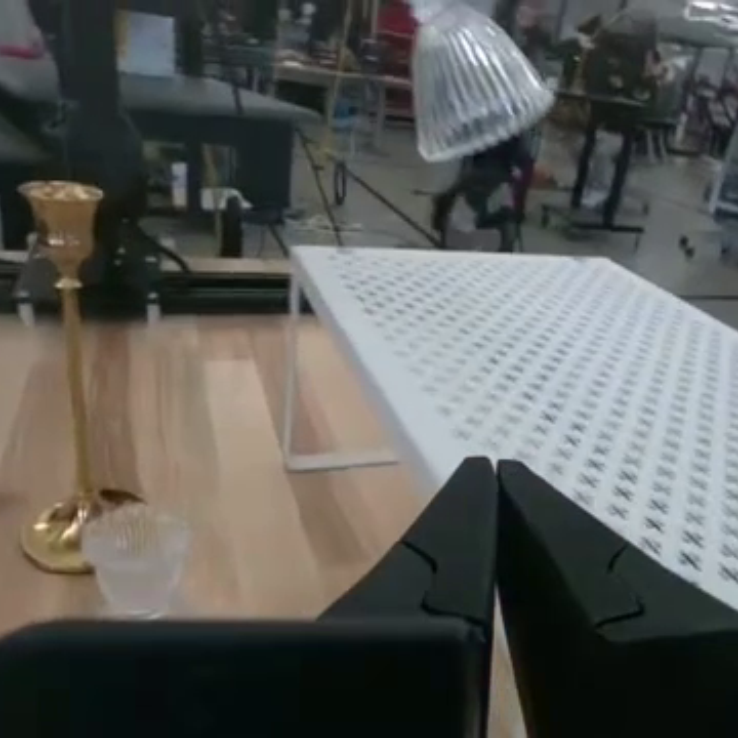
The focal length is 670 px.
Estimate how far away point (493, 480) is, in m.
0.092
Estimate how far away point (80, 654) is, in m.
0.034
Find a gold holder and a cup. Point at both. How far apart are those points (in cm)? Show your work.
Gold holder: pixel (64, 201), depth ~ 28.5 cm
Cup: pixel (136, 540), depth ~ 25.2 cm
Difference across the image ~ 14.4 cm
Depth difference = 28.5 - 25.2 = 3.3 cm
Distance = sqrt(difference across the image**2 + depth difference**2) = sqrt(14.4**2 + 3.3**2) = 14.8 cm
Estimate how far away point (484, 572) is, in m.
0.067
